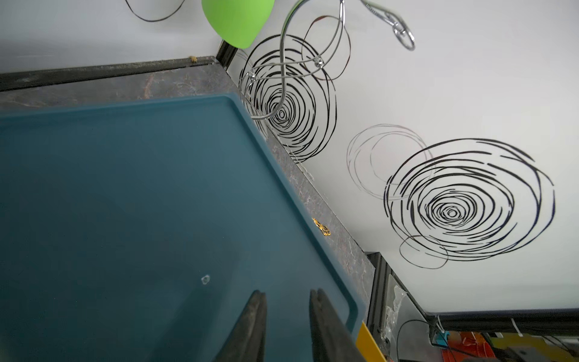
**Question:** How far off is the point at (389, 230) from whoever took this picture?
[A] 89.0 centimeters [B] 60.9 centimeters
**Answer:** B

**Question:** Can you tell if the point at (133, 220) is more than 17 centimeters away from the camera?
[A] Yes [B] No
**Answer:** B

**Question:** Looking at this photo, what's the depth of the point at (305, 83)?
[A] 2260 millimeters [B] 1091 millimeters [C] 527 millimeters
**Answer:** C

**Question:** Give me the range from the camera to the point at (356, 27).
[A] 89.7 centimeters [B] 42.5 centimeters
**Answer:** B

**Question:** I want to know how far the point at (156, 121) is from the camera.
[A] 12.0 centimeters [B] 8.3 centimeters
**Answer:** A

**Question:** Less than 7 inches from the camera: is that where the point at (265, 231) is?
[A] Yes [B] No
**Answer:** A

